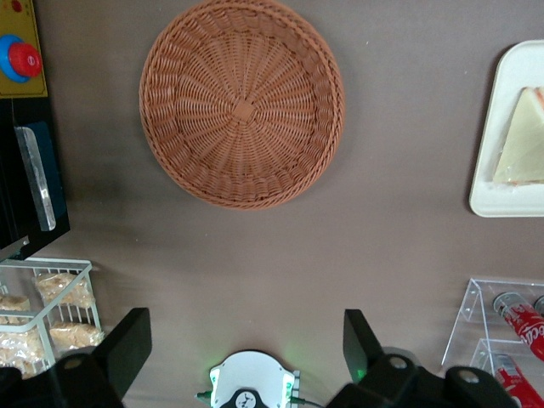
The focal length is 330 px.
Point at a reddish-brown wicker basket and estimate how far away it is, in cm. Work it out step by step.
Position in the image: (242, 89)
Edge pixels: (140, 104), (343, 104)
Apparent size = 343 − 140 = 203 px
True size ≈ 29.0 cm
Depth = focal length × true size / apparent size = 330 × 29.0 / 203 = 47.1 cm
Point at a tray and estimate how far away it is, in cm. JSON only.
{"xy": [520, 68], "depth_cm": 46.9}
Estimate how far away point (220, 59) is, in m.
0.480
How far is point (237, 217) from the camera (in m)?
0.593
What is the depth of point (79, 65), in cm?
50.7
